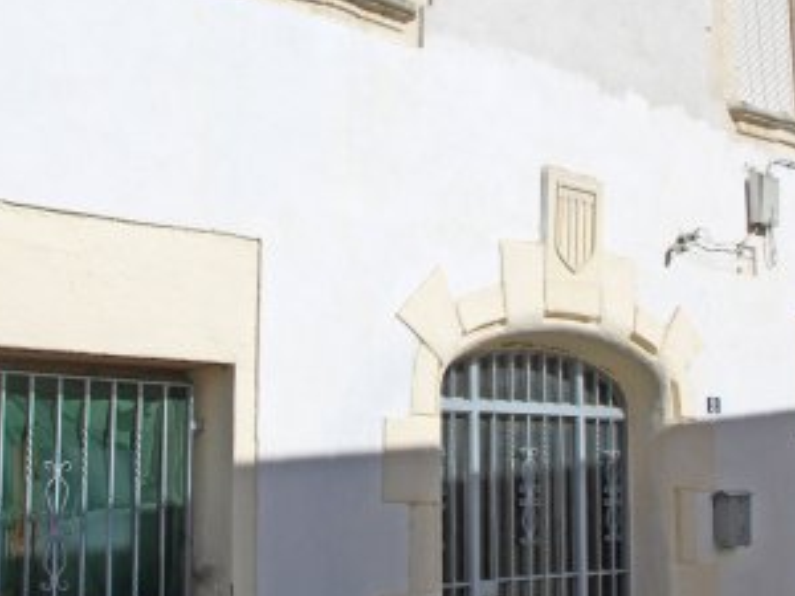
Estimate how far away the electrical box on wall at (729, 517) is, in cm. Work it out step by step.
Edge pixels: (731, 491), (731, 551)
Real size ≈ 33.7 cm
Apparent size = 551 − 491 = 60 px
Focal length ≈ 1540 px
Depth = focal length × real size / apparent size = 1540 × 33.7 / 60 = 865.0 cm
